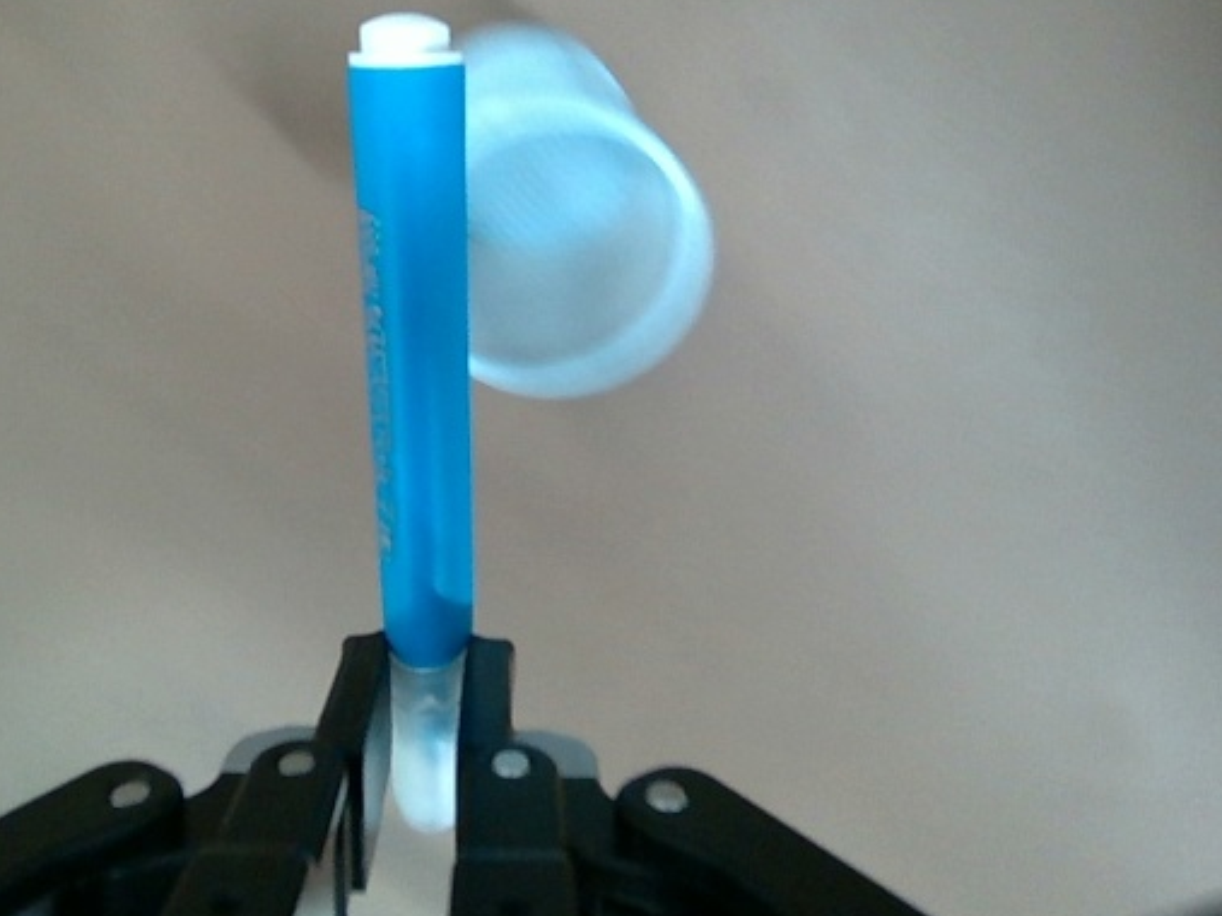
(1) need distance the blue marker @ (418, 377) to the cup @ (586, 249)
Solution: 21.9 cm
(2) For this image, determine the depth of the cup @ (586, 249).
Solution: Close to 33.8 cm.
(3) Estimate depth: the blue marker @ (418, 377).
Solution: 12.8 cm.
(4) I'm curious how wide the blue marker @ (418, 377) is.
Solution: My estimate is 1.4 cm.
